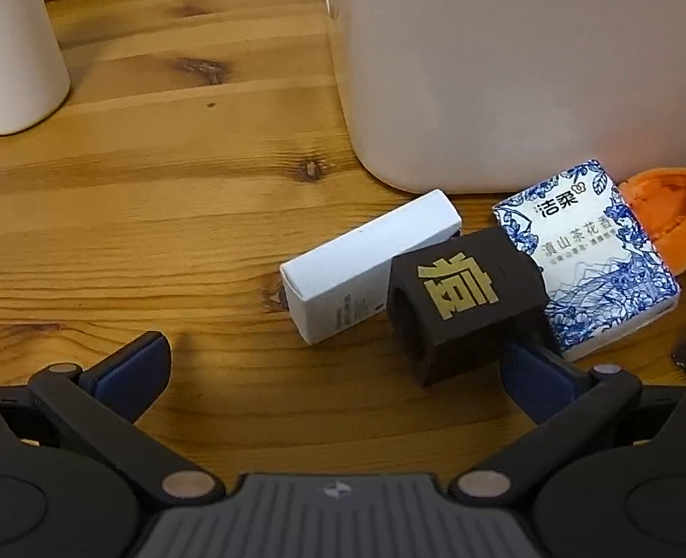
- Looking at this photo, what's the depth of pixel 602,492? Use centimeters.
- 5.7 centimeters.
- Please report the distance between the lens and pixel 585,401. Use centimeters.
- 8.4 centimeters.
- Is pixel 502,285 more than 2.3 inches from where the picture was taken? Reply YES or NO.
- YES.
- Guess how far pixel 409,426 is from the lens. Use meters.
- 0.150 meters.
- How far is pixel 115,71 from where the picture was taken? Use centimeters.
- 26.5 centimeters.
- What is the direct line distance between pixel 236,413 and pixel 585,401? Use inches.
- 4.1 inches.
